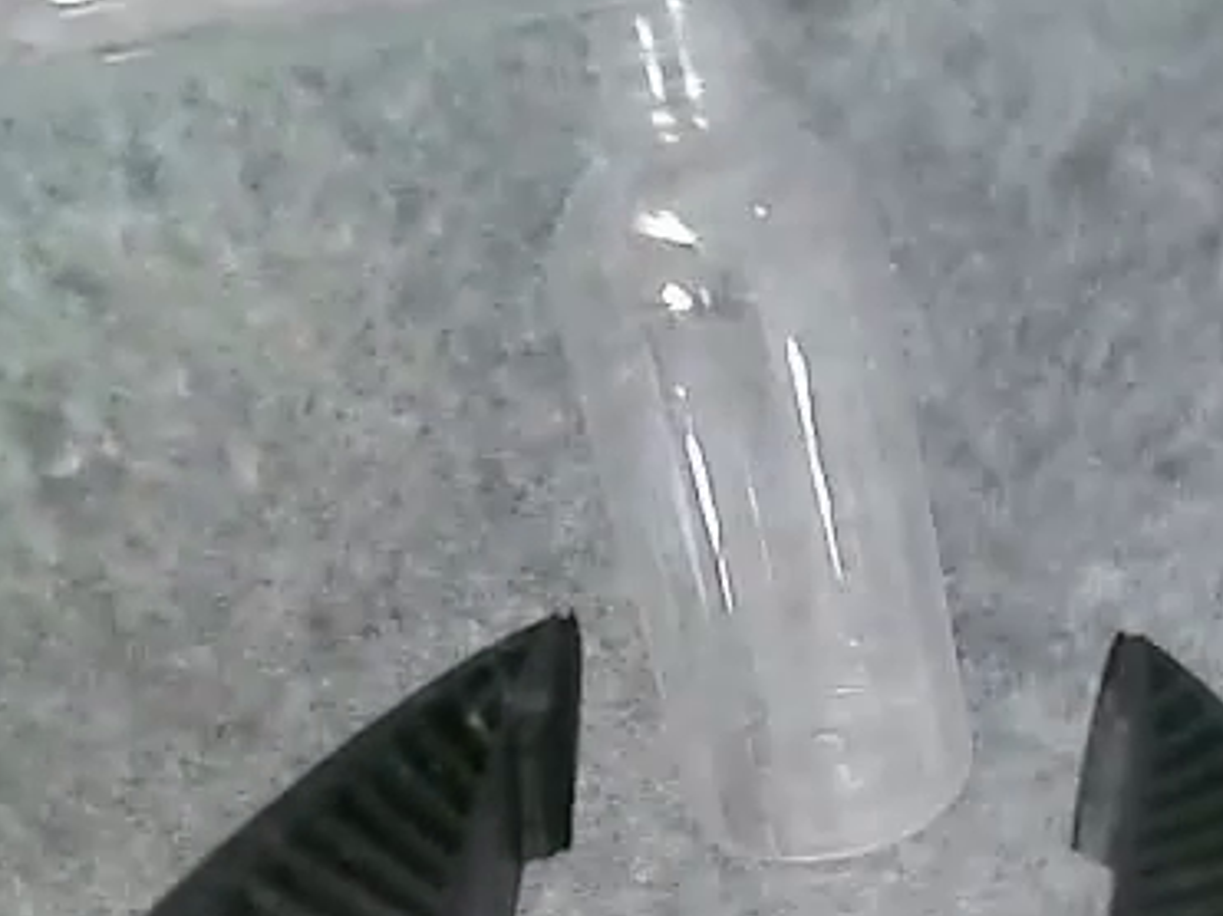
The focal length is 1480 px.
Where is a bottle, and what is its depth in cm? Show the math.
Pixel: (723, 301)
Edges: (602, 466), (906, 389)
Size in pixels = √((906 - 602)² + (466 - 389)²) = 314 px
Actual size ≈ 4.7 cm
Distance = focal length × actual size / size in pixels = 1480 × 4.7 / 314 = 22.2 cm
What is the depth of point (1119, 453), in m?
0.23
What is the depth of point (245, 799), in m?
0.24
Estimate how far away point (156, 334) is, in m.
0.21
